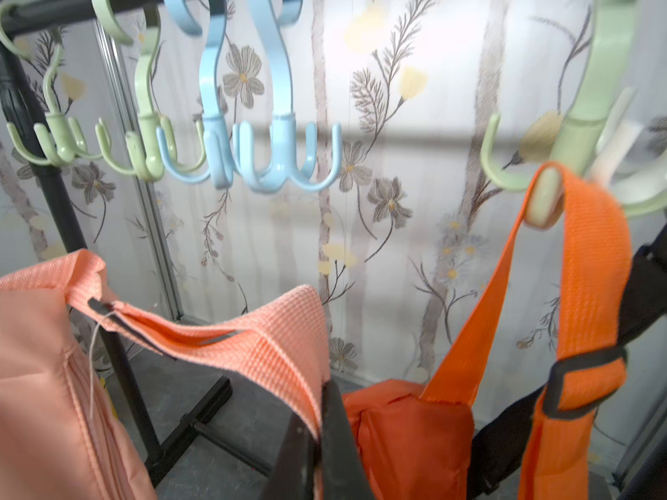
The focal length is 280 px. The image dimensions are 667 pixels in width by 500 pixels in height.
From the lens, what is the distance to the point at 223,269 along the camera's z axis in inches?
32.75

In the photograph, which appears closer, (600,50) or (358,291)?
(600,50)

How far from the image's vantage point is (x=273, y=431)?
631 millimetres

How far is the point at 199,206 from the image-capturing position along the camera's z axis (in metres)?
0.773

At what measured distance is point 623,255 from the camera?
0.132 meters

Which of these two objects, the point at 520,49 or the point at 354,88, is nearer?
the point at 520,49

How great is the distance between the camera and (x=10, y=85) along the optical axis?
0.265 metres

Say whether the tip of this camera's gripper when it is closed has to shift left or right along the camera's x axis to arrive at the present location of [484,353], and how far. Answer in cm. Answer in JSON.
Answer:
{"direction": "right", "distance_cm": 10.2}

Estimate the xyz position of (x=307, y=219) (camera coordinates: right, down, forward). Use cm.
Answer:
(-6.3, -7.0, 67.0)

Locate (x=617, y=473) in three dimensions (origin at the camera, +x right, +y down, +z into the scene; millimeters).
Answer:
(553, 410, 605)

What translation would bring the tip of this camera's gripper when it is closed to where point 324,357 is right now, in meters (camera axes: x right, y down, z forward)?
(0.003, -0.014, 0.001)

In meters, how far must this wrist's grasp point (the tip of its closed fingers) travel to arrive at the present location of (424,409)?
0.127

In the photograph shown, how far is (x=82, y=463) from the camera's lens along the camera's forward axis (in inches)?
7.34

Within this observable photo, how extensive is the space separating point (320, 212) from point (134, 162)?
46.0cm

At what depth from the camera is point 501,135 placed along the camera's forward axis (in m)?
0.481

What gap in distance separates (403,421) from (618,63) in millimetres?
210

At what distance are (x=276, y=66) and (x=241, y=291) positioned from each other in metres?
0.750

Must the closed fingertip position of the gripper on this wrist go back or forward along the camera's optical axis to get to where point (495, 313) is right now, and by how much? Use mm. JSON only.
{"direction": "forward", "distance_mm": 88}

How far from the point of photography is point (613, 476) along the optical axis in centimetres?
60.5

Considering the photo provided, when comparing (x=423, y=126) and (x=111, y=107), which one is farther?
(x=111, y=107)

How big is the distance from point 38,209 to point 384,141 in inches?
30.47

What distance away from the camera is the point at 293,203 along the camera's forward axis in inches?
26.29

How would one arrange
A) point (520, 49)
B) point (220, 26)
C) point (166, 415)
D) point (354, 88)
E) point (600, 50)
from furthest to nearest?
point (166, 415), point (354, 88), point (520, 49), point (220, 26), point (600, 50)

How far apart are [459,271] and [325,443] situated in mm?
580

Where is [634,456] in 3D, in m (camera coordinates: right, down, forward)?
(0.562, 0.362, 0.581)

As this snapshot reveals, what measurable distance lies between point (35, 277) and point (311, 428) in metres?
0.223

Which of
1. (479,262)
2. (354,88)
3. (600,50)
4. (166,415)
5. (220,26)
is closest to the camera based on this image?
(600,50)
